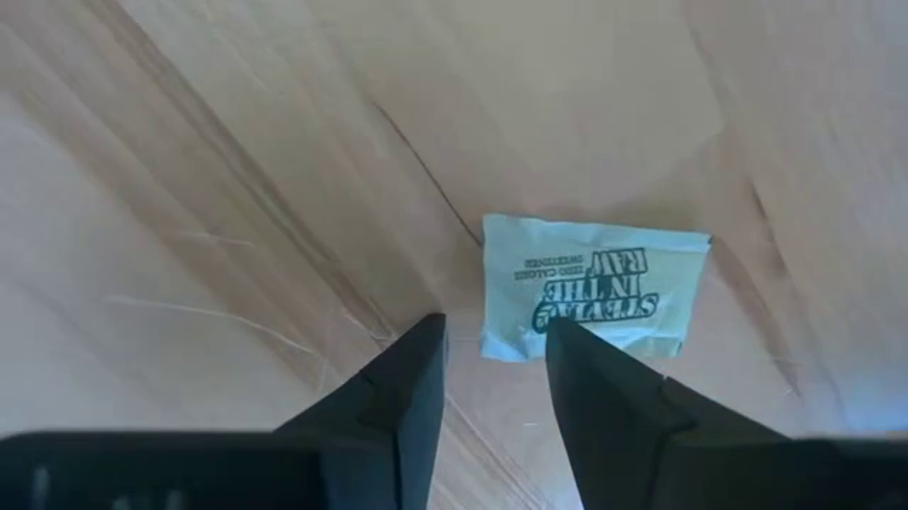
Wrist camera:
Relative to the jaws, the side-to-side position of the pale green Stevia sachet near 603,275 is 2 centimetres right.
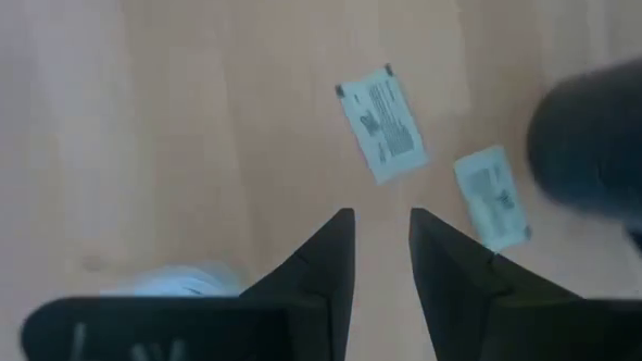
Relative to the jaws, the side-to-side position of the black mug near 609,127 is 11 centimetres right.
